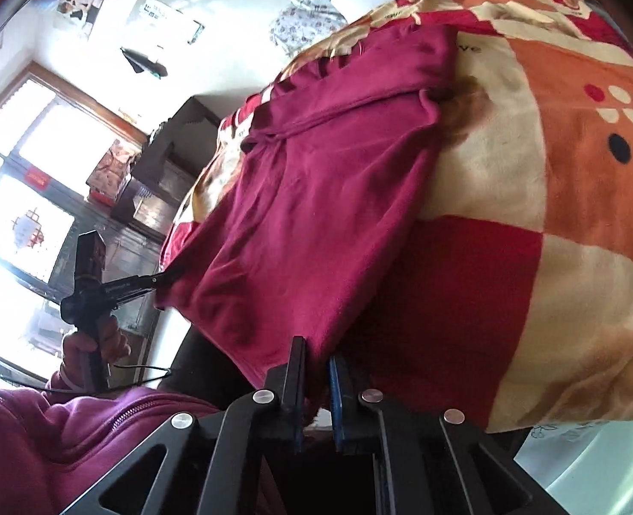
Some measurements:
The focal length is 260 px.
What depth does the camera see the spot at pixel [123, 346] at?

10.7 inches

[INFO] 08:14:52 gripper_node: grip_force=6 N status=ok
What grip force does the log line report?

The log line reports a grip force of 6 N.

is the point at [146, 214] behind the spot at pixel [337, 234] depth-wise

Yes

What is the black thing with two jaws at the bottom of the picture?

A robotic gripper.

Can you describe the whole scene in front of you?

A maroon garment is laid over the edge of a bed covered with a red, orange and cream patterned bedspread. A person in a purple top holds a black handheld device on the left, and black gripper jaws are at the bottom. Bright windows and some dark furniture are in the background.

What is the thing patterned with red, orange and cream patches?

A bedspread or blanket.

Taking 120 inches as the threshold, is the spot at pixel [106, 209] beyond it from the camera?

No

